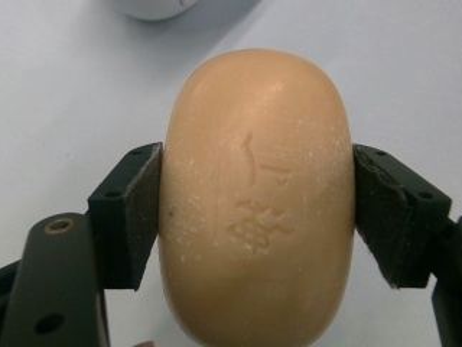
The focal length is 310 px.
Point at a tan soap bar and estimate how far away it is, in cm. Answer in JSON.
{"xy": [257, 200], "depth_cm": 8.3}
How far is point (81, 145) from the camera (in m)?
0.19
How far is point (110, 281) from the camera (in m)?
0.08
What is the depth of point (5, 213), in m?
0.18
